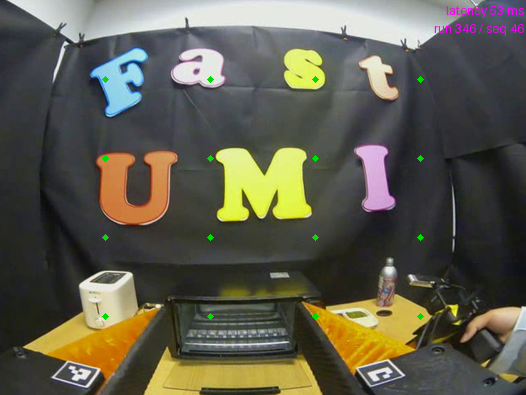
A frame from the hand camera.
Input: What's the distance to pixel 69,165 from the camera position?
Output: 0.807 m
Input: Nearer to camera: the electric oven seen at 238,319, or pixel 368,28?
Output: the electric oven seen at 238,319
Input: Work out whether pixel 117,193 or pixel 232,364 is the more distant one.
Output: pixel 117,193
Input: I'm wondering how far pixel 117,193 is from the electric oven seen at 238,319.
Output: 0.644 m
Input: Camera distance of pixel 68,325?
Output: 0.516 m
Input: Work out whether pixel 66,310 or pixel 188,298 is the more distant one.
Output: pixel 66,310
